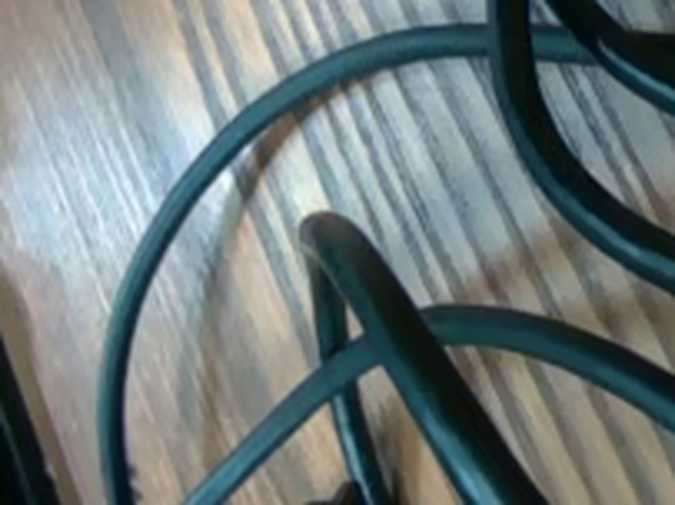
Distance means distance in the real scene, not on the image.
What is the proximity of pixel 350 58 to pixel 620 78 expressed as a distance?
6.1 cm

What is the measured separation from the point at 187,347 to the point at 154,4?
7.5 centimetres

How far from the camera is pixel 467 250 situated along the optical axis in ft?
0.613

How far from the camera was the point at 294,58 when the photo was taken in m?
0.213

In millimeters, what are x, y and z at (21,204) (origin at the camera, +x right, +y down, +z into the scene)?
(-77, -13, 295)

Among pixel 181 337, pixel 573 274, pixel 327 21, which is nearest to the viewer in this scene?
pixel 573 274

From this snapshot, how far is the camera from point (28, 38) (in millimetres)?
284

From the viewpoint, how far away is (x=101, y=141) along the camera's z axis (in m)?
0.266

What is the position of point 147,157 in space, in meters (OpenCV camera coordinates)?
(-0.040, -0.021, 0.252)

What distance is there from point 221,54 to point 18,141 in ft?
0.276

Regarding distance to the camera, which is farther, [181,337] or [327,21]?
[181,337]

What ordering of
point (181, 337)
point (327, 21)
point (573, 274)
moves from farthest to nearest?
1. point (181, 337)
2. point (327, 21)
3. point (573, 274)

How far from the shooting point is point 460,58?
7.09 inches

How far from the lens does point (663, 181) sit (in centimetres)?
15.7

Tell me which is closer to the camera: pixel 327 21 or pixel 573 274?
pixel 573 274

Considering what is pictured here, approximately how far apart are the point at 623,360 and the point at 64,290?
6.71 inches

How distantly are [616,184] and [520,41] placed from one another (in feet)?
0.092

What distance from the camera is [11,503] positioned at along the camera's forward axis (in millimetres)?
301

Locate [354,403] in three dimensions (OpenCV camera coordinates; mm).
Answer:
(4, 28, 208)

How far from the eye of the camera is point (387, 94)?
0.196 meters

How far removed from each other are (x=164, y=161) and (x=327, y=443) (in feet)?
0.241

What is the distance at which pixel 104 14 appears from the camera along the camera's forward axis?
0.259m
